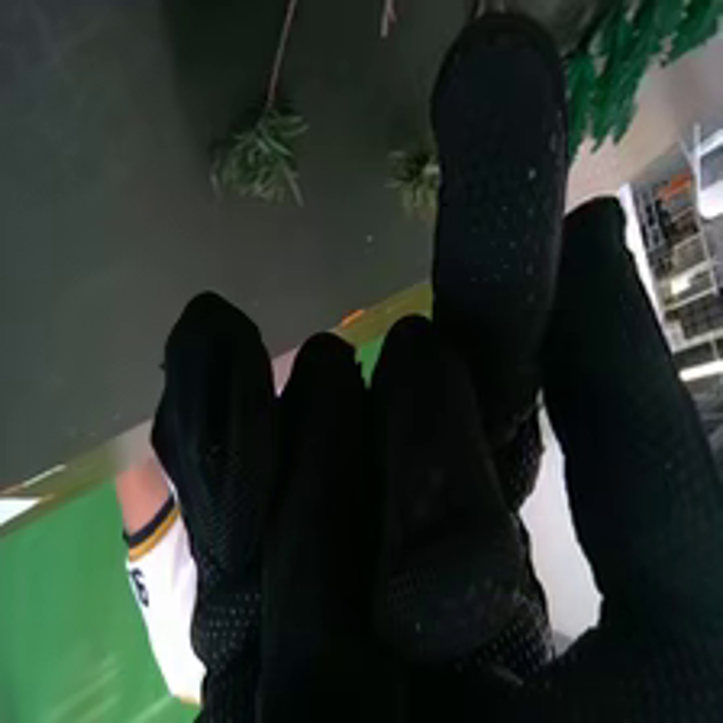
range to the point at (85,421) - 23 cm
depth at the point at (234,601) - 8 cm
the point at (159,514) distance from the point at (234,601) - 67 cm
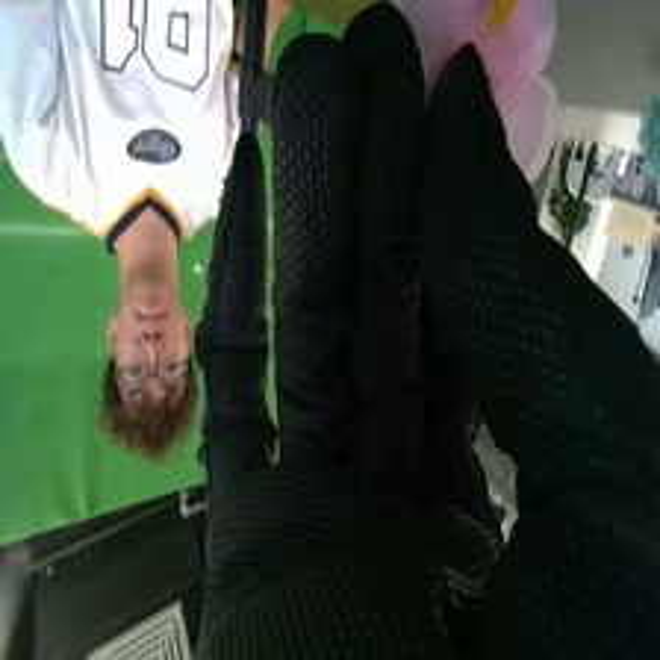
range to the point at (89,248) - 99 cm
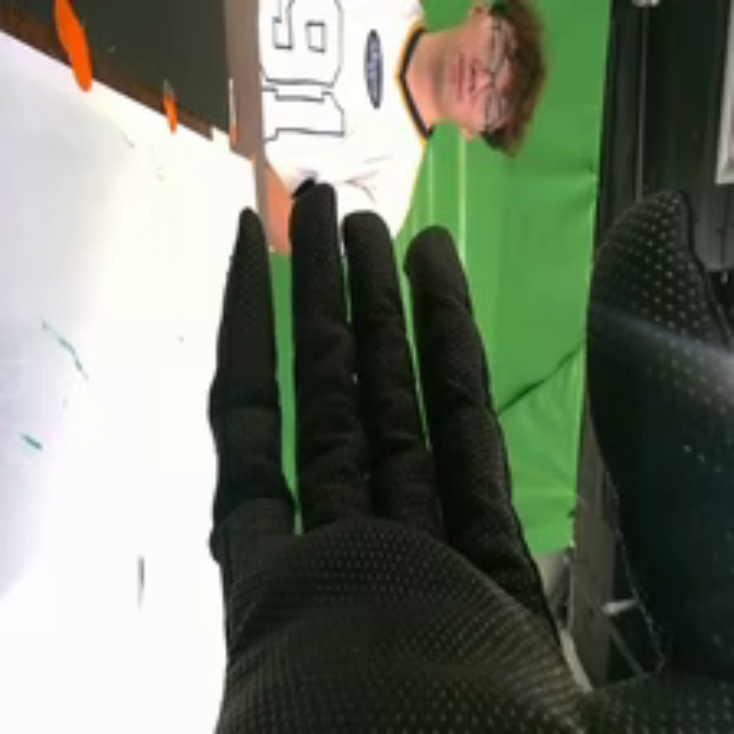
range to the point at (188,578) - 26 cm
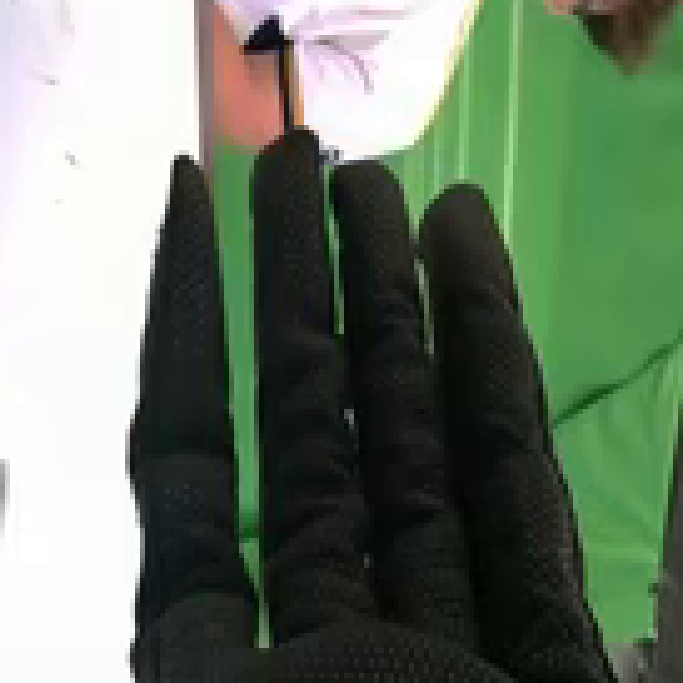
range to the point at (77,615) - 26 cm
